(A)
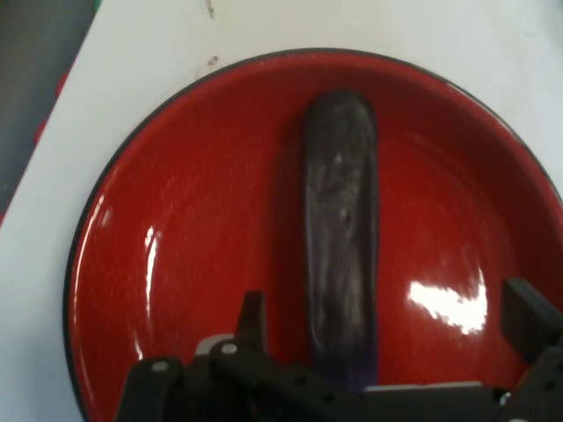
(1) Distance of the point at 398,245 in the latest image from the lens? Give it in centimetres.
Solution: Roughly 28.4 cm.
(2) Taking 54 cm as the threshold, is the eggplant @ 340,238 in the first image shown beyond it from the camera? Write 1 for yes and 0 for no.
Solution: 0
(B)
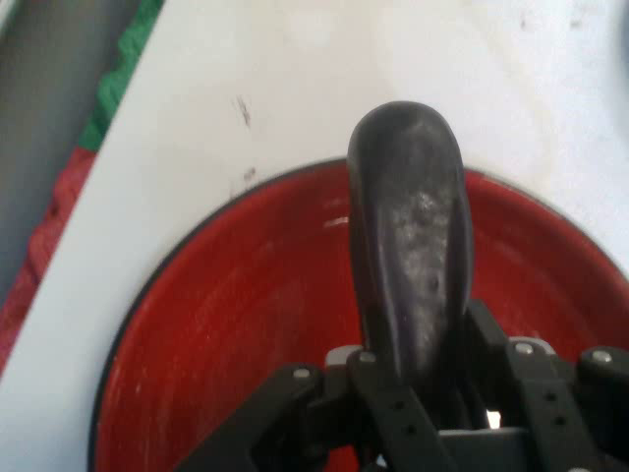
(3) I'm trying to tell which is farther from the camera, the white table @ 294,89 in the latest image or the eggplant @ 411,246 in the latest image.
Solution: The white table.
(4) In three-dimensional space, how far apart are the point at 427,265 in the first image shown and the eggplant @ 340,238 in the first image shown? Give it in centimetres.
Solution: Roughly 6.0 cm.
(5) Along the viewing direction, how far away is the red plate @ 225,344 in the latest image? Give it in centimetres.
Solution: Roughly 27.1 cm.
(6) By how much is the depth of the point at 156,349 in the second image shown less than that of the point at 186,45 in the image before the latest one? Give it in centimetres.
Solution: 4.3 cm.
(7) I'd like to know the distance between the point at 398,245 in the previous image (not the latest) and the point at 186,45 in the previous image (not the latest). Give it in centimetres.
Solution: Roughly 16.3 cm.
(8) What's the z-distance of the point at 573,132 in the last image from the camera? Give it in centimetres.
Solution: Roughly 31.0 cm.
